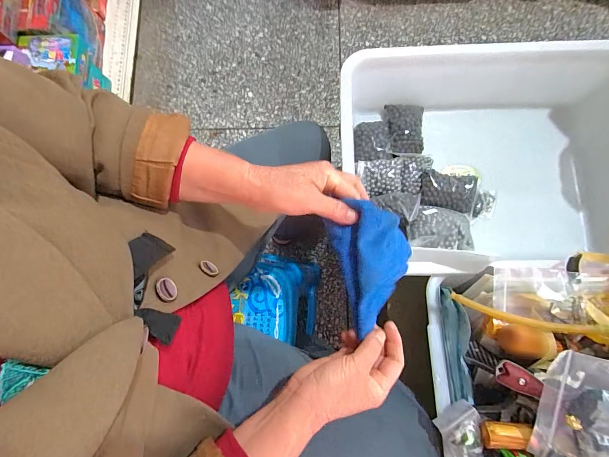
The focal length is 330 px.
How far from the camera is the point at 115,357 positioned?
7.56 inches

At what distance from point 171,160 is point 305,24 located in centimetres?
111.5

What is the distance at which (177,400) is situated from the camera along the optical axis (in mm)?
304

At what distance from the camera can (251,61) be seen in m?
1.17

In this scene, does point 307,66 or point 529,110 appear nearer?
point 529,110

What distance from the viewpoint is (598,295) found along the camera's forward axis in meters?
0.41

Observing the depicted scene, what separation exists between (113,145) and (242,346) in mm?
295

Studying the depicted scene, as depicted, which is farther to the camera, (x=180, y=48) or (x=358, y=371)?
(x=180, y=48)

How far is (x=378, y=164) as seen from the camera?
1.903 feet

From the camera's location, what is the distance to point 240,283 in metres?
0.57

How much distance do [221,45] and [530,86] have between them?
1.00m

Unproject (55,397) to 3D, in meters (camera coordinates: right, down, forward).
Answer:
(-0.120, 0.082, 0.161)

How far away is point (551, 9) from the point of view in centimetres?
129.3

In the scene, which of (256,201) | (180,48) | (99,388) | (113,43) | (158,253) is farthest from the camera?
(180,48)

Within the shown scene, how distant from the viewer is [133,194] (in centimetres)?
35.2

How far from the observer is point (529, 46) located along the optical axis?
531mm

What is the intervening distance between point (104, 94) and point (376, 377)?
0.40 metres

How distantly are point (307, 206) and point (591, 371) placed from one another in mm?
359

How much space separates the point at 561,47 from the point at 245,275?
62.3 cm

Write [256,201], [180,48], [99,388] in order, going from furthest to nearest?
1. [180,48]
2. [256,201]
3. [99,388]

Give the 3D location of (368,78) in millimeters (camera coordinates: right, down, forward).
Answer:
(109, -255, 566)

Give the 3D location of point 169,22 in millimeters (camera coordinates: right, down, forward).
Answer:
(-486, -741, 1201)

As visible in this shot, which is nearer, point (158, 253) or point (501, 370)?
point (158, 253)
